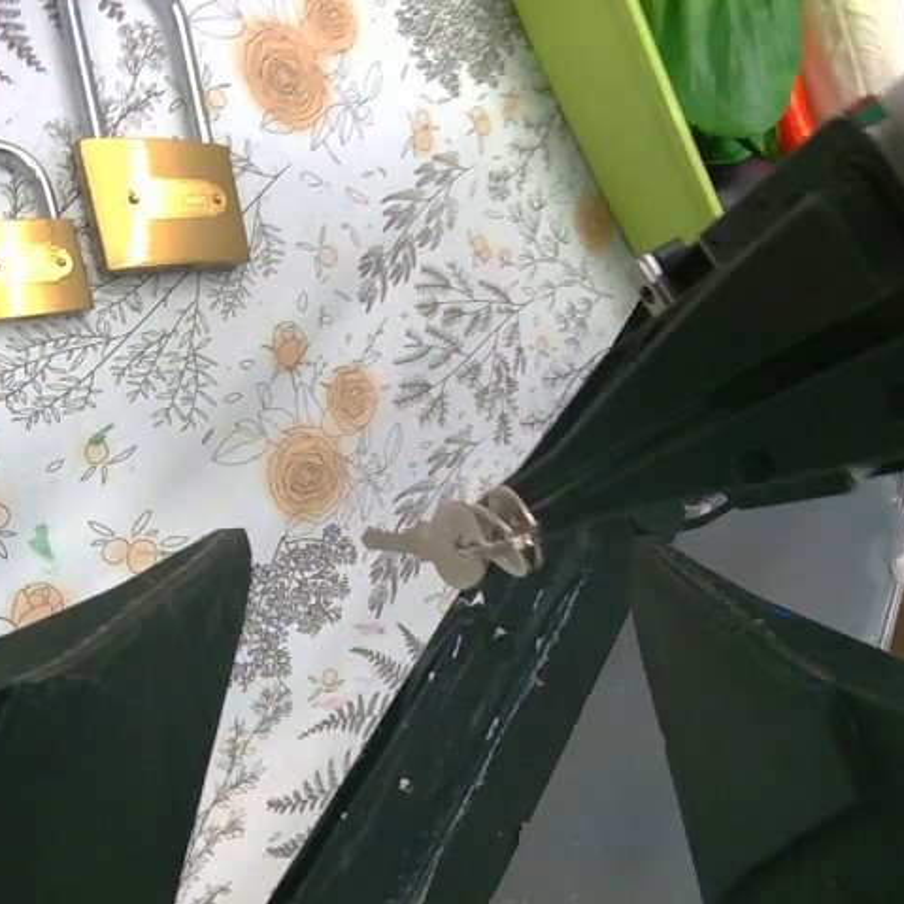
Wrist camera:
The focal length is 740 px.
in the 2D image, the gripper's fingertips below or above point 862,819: above
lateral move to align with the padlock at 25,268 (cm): left by 13.5
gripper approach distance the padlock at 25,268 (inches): 4.6
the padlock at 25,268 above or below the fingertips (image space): above
